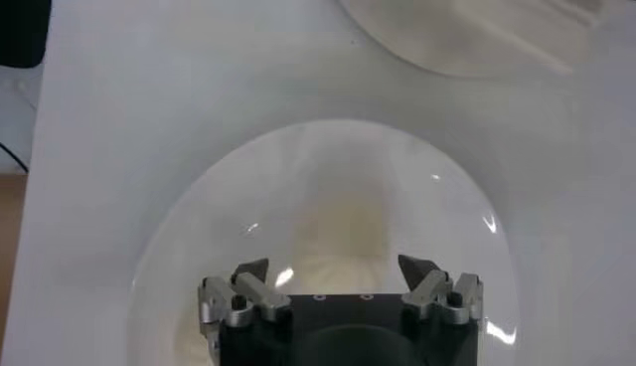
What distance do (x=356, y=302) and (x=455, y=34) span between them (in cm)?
25.7

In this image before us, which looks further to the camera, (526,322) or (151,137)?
(526,322)

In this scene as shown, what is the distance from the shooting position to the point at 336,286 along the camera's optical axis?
266 mm

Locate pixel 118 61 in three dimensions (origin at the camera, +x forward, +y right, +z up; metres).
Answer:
(0.234, -0.145, 0.092)

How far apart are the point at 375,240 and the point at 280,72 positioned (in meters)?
0.16

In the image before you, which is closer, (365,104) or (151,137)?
(151,137)

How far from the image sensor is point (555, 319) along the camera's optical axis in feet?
1.07

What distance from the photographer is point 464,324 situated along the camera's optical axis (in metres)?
0.15

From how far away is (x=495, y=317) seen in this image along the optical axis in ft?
0.95

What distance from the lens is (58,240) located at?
22.5cm

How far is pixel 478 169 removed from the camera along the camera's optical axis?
1.001 feet

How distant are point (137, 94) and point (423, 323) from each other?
0.24 meters

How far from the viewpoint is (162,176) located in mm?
241

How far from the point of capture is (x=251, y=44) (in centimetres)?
25.5

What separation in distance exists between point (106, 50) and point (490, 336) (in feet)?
1.26

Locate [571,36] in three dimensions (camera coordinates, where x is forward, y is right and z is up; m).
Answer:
(0.330, 0.256, 0.155)

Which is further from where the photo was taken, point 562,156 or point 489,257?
point 562,156

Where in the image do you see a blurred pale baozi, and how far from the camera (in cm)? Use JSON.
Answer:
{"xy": [338, 233], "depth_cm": 26.4}
